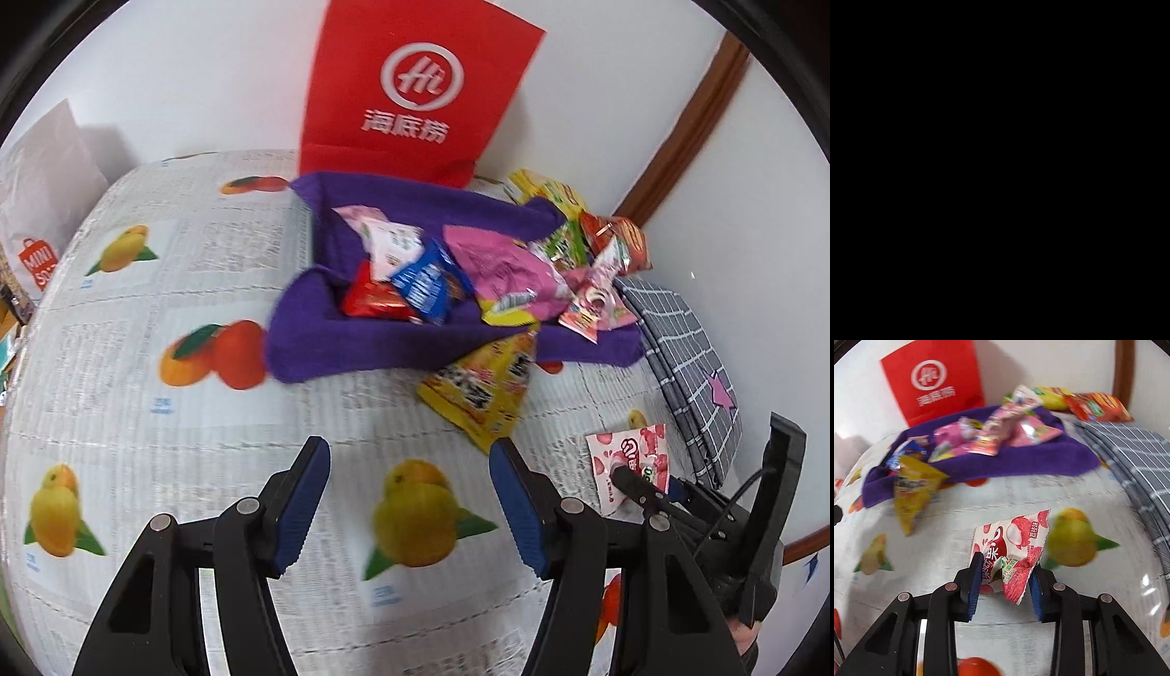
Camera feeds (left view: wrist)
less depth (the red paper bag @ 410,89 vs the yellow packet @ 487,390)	yellow packet
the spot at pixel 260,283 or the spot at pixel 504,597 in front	spot at pixel 504,597
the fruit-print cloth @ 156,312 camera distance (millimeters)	183
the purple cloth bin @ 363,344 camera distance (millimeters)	191
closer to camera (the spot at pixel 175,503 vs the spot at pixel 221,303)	spot at pixel 175,503
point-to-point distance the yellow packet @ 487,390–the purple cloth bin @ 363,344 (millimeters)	81
